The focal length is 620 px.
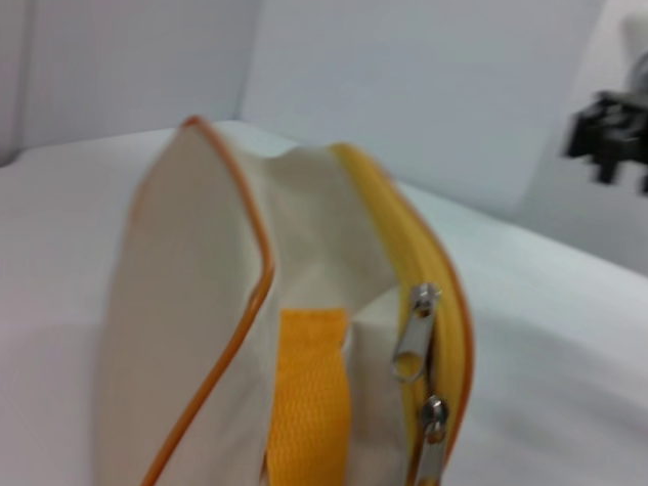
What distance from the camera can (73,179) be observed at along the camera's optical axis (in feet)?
1.595

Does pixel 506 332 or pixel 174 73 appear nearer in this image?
pixel 506 332

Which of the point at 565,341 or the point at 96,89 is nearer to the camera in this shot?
the point at 565,341

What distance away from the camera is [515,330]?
477 mm

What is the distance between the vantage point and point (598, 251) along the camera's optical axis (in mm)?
795

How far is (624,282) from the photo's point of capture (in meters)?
0.683

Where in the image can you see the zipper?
(416,340)

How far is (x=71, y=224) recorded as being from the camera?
1.358ft

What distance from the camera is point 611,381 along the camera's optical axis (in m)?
0.447

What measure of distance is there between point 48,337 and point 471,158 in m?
0.603

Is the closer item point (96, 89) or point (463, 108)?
point (96, 89)

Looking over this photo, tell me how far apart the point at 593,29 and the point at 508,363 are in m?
0.470

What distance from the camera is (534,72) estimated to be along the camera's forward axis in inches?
29.22

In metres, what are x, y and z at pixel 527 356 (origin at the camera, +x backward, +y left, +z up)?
(-0.444, -0.143, -0.080)

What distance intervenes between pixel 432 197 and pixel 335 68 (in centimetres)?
21.0

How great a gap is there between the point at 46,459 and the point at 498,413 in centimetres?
24.1

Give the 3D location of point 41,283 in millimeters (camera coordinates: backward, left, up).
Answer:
(-339, 153, -22)

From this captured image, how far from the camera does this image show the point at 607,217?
2.565 ft
